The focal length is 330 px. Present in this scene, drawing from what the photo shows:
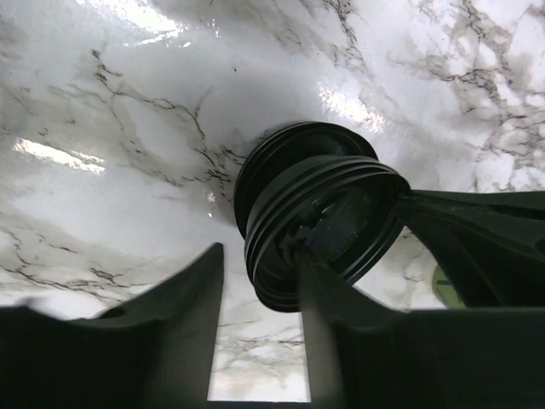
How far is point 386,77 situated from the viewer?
0.683 feet

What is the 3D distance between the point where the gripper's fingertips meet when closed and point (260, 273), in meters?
0.024

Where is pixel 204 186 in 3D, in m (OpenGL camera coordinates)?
(-0.042, 0.013, -0.199)

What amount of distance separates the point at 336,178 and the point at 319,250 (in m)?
0.049

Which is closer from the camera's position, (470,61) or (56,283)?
(56,283)

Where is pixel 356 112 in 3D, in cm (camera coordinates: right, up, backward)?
(5.2, 6.1, -21.1)

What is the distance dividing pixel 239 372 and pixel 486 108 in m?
0.279

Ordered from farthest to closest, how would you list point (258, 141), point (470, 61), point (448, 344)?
point (470, 61) > point (258, 141) > point (448, 344)

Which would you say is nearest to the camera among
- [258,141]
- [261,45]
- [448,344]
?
[448,344]

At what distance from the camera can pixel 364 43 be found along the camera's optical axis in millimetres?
195

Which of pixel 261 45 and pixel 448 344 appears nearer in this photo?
pixel 448 344

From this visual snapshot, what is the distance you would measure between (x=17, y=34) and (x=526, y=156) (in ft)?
1.151

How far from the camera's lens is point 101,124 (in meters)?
0.169

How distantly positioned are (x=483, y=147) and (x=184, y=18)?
0.761 ft

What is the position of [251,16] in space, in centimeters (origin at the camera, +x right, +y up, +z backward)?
(-1.2, 9.9, -17.1)

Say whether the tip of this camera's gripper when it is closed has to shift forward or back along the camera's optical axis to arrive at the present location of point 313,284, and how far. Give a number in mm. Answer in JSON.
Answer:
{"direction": "back", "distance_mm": 54}

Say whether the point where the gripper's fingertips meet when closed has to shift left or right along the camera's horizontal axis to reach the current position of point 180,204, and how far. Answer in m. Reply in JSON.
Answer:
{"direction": "left", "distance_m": 0.050}

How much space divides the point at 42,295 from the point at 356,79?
8.95 inches

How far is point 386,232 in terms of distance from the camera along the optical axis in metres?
0.189

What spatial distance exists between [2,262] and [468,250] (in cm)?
23.6

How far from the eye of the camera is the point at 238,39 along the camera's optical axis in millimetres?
174

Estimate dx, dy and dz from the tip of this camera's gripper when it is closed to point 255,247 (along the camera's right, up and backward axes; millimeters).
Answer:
(-3, 0, -8)

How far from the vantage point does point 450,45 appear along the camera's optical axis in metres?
0.213

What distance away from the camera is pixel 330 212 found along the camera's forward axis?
0.573 feet

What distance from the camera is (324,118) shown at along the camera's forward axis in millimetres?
206

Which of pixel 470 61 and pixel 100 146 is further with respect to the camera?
pixel 470 61

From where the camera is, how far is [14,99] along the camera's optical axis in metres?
0.154
